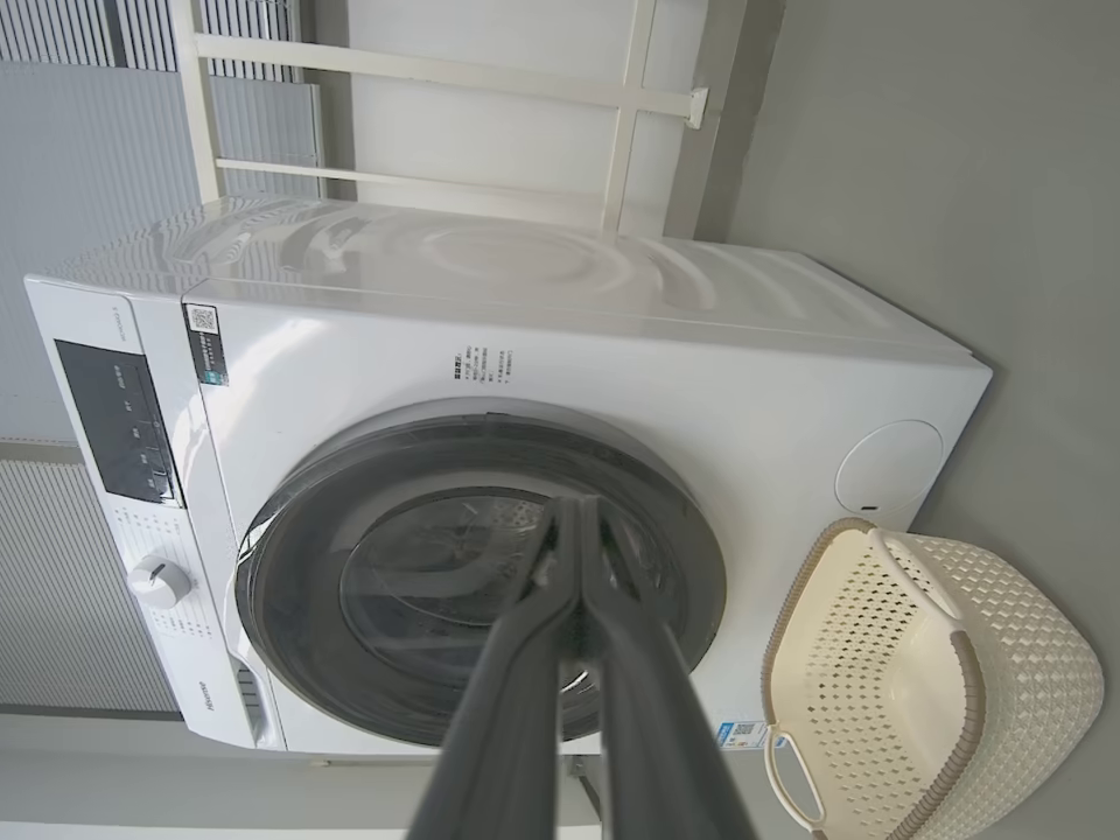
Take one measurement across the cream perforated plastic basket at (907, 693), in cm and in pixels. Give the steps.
True size ≈ 27.5 cm
Opposite edges: (765, 661), (1083, 733)
Size in pixels = √((1083 − 765)² + (733 − 661)²) = 326 px
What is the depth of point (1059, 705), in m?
0.359
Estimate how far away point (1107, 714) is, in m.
0.381
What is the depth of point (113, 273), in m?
0.422
